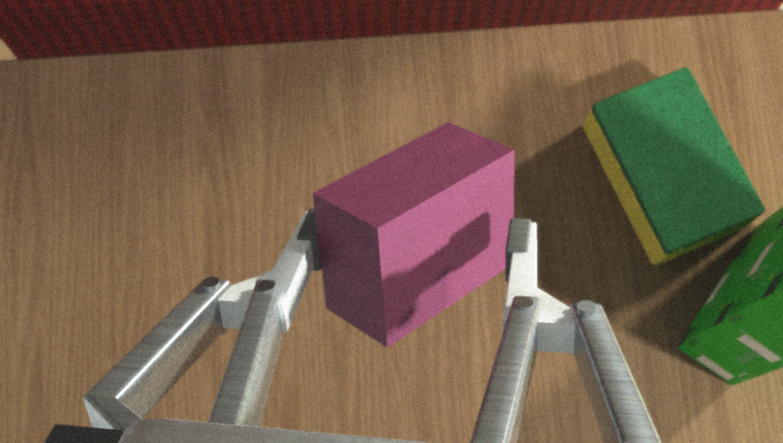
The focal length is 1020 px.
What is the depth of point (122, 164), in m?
0.643
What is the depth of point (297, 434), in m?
0.193
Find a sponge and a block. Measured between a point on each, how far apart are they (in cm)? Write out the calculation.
Sponge: at (671, 165), depth ≈ 60.6 cm
Block: at (415, 230), depth ≈ 26.9 cm
Difference across the image ≈ 16.5 cm
Depth difference = 60.6 - 26.9 = 33.7 cm
Total distance = sqrt(difference across the image^2 + depth difference^2) = sqrt(16.5^2 + 33.7^2) = 37.5 cm
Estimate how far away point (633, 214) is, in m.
0.621
